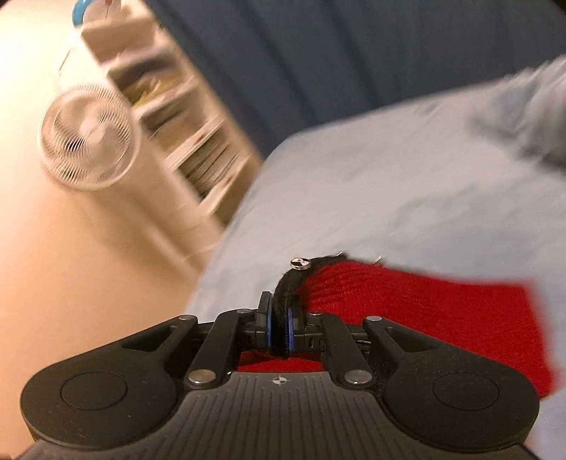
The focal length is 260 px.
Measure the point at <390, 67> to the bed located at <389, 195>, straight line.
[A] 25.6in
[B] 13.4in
[A] 25.6in
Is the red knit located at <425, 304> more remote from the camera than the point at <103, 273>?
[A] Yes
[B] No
[B] No
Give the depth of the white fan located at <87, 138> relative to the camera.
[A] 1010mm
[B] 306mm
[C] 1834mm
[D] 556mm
[D] 556mm
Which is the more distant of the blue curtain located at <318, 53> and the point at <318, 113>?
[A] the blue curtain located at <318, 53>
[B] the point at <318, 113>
[B] the point at <318, 113>
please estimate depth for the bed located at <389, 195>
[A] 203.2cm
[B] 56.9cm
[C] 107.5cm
[B] 56.9cm
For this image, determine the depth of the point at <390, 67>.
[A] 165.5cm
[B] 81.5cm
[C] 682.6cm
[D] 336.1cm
[B] 81.5cm
